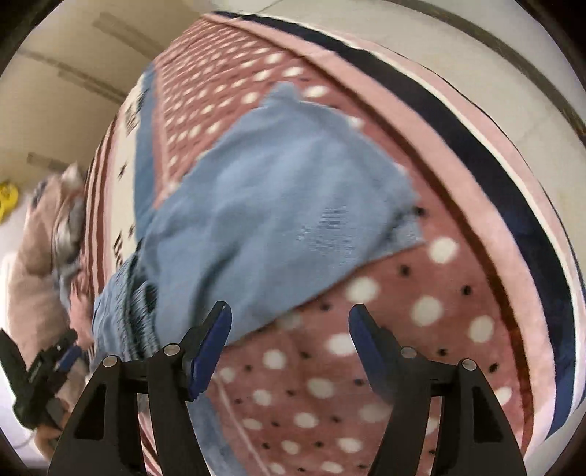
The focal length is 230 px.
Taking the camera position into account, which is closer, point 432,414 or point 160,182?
point 432,414

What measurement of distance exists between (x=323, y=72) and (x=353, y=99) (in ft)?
0.20

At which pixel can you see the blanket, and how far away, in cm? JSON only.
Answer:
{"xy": [403, 311], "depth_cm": 12.8}

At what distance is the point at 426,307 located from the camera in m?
0.12

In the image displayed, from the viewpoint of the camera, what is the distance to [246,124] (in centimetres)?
17.8

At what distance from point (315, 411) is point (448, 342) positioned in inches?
4.40

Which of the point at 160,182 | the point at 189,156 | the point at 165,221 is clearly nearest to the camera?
the point at 165,221

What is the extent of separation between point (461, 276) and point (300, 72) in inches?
9.94

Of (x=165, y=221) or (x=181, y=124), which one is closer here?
(x=165, y=221)

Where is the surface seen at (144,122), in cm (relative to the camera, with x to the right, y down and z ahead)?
(-35.3, -31.3, 41.0)

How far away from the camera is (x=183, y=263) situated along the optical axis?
196mm

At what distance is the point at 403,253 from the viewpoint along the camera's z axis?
0.13 metres

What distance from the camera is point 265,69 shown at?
22.6 centimetres

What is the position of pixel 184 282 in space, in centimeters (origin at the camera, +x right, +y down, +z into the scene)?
(-9.3, 3.0, 18.7)

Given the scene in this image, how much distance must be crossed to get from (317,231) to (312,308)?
0.06 metres

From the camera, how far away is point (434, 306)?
118 mm

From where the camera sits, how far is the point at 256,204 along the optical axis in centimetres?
16.0

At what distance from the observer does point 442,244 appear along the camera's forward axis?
121 millimetres
